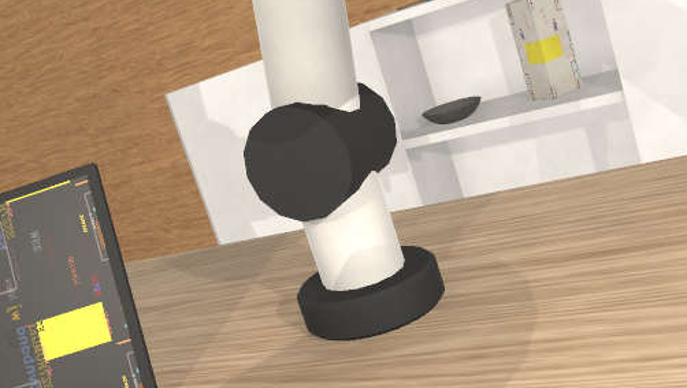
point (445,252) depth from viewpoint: 802 mm.
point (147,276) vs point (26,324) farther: Point (147,276).
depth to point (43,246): 652 mm.
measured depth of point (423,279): 663 mm.
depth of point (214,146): 1398 mm.
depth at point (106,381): 635 mm.
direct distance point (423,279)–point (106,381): 271 mm.
